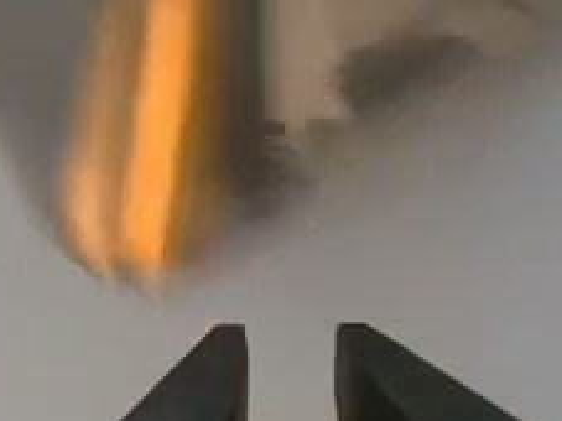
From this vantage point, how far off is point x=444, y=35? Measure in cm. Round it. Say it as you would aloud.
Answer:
twenty-three centimetres
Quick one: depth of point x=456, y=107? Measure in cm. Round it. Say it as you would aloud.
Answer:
twenty-three centimetres
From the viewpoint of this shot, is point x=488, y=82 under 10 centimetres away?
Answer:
no
